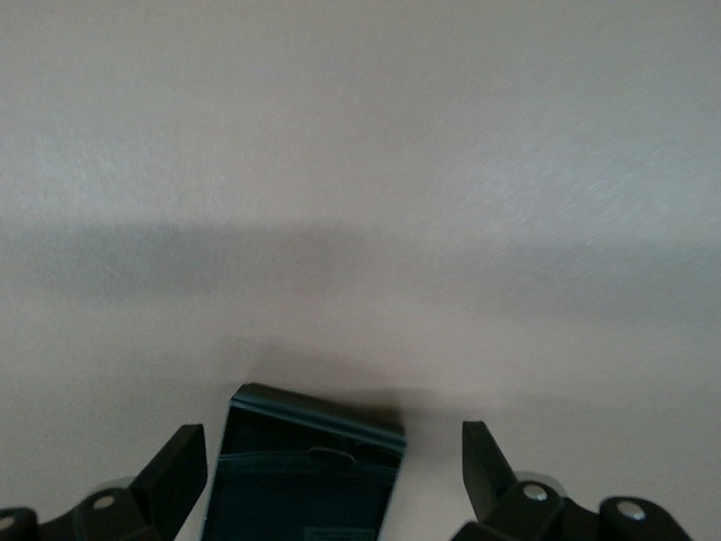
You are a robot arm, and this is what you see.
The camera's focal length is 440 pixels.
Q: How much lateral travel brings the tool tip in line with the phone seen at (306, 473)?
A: 0.011m left
